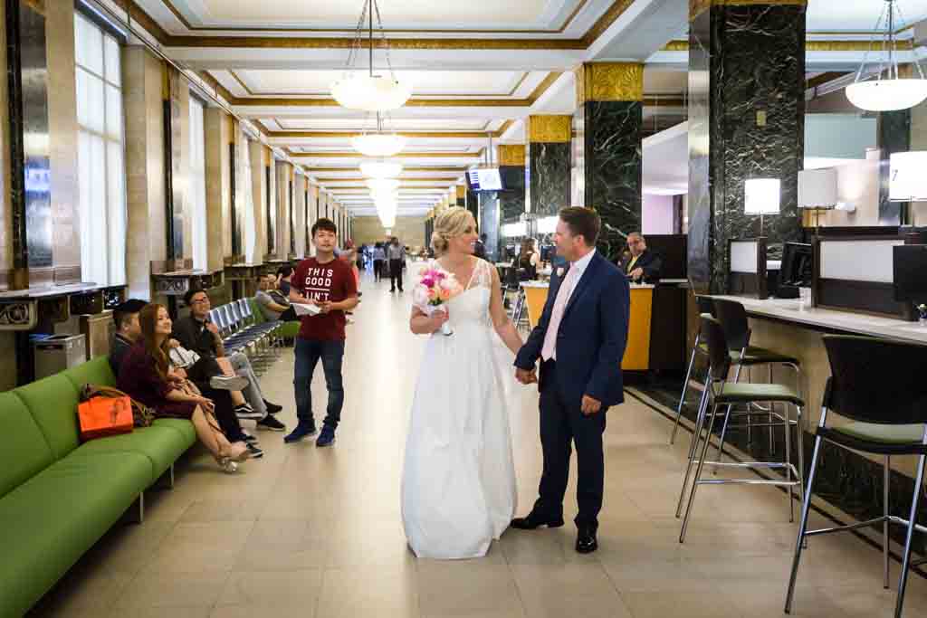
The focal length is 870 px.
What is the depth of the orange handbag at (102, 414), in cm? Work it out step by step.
Edge pixels: (77, 417), (133, 417)
True span ≈ 30.4 cm
Span in pixels = 133 - 77 = 56 px
Distance from the camera = focal length · true span / span in pixels = 870 · 30.4 / 56 = 472.3 cm
